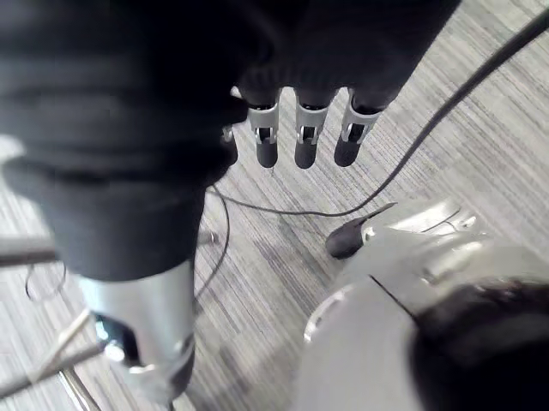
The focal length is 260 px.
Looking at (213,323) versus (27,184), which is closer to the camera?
(27,184)

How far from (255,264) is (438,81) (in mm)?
549

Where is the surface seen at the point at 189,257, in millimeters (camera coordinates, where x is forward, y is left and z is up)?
(78, 24, -13)

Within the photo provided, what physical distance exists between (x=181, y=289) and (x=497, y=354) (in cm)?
13.3

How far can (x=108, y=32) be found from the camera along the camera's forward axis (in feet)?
0.125

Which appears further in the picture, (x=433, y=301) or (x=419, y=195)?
(x=419, y=195)

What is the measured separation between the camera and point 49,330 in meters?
0.742

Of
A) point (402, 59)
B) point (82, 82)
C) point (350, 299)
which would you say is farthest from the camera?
point (350, 299)

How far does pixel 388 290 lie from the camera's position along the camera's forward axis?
151 mm

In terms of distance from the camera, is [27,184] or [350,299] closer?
[27,184]

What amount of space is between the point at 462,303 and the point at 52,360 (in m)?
0.688

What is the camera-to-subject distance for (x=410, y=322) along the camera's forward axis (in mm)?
127

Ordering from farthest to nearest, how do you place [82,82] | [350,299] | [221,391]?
[221,391] → [350,299] → [82,82]

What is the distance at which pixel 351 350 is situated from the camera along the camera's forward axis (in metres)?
0.130

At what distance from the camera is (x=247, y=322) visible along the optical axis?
617 mm

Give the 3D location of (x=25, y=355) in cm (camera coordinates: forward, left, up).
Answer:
(77.1, 73.8, -42.8)

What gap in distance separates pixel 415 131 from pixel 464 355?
52.7 cm

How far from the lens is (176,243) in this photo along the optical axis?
0.227 ft

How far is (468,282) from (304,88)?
13.0 centimetres

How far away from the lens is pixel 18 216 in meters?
0.735

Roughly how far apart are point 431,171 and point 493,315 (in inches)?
18.94

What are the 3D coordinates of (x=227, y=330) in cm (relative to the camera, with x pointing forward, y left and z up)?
(63.0, 9.7, -27.9)

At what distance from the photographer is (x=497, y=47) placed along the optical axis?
1.625 ft
